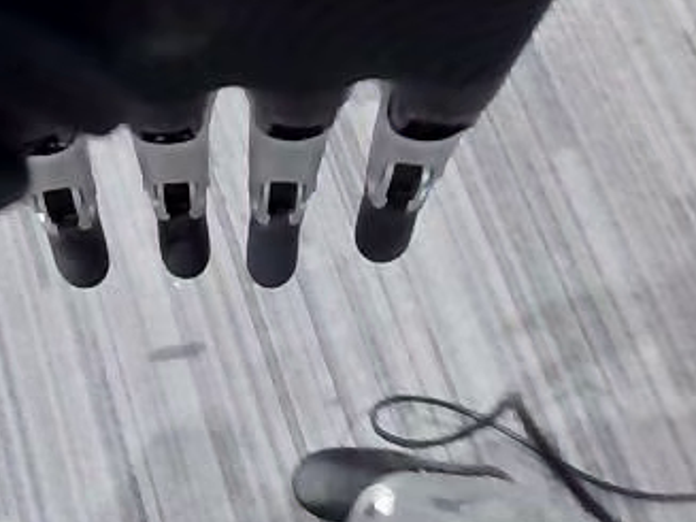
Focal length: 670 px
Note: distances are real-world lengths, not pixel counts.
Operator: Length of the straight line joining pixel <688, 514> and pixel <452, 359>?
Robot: Looks like 221 millimetres.
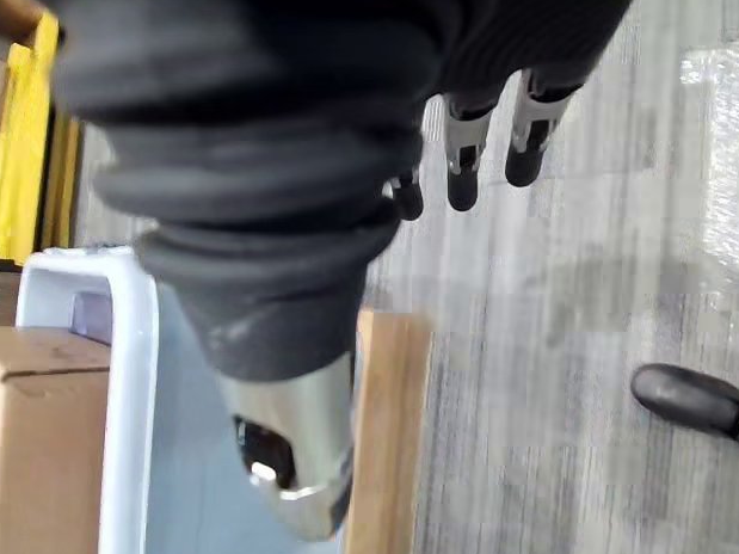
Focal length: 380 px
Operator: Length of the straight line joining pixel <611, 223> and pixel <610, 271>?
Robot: Looks like 68 millimetres.
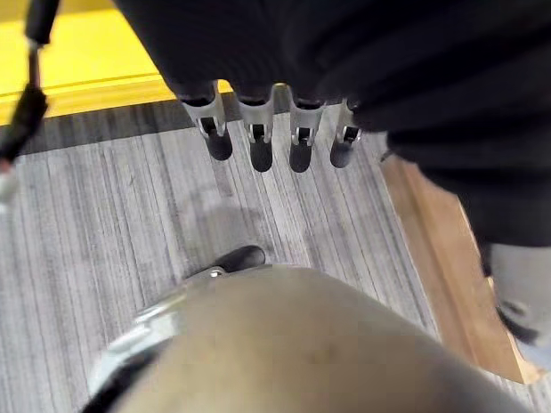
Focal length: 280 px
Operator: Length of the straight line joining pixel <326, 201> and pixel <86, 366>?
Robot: Looks like 568 millimetres.
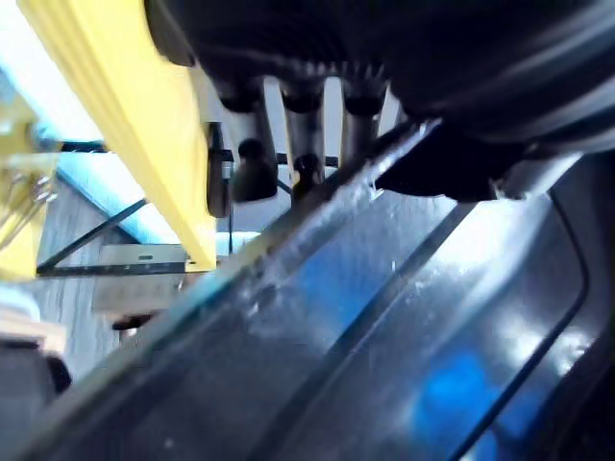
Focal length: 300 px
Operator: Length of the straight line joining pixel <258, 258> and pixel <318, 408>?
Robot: Looks like 87 millimetres.
